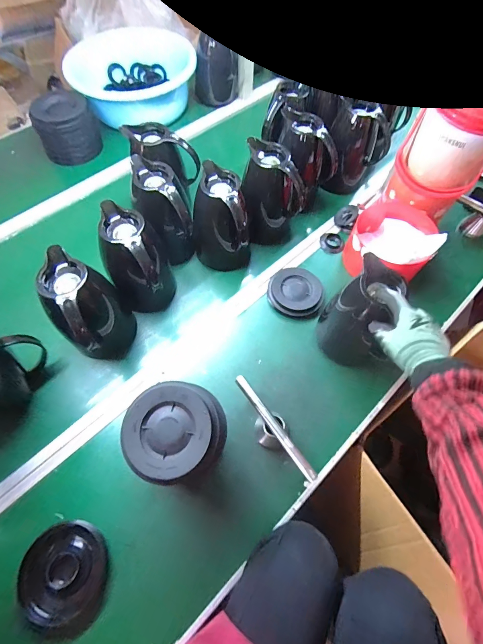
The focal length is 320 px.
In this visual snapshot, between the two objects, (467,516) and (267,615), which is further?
(267,615)

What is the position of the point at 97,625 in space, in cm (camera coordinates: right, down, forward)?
(-20.7, 43.8, 46.0)

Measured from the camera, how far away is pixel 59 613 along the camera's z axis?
455 mm

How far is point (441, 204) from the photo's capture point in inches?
27.46

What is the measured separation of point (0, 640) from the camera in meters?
0.453

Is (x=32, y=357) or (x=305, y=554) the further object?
(x=32, y=357)

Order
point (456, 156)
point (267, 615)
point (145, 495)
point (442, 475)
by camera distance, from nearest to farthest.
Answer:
point (442, 475) < point (267, 615) < point (145, 495) < point (456, 156)

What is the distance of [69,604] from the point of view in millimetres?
464

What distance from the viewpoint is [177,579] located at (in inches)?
19.69

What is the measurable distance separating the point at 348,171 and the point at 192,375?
64.4 centimetres

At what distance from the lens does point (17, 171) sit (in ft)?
2.966

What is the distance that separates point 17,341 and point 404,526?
74.8 centimetres

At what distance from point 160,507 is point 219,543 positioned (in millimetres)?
112

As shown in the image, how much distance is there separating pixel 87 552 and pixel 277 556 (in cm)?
29.6

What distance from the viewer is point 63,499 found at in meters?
0.533

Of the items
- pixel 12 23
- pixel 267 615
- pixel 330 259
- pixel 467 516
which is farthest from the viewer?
pixel 12 23

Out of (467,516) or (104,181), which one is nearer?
(467,516)

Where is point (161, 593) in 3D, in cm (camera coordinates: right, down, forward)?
(-12.2, 41.5, 48.7)

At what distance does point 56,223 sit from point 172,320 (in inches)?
16.31

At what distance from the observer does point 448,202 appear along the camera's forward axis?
697mm

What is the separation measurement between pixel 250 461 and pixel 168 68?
1.242 m

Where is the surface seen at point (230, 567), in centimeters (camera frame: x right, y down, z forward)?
(-1.7, 39.0, 50.7)

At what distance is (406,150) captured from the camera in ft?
2.212
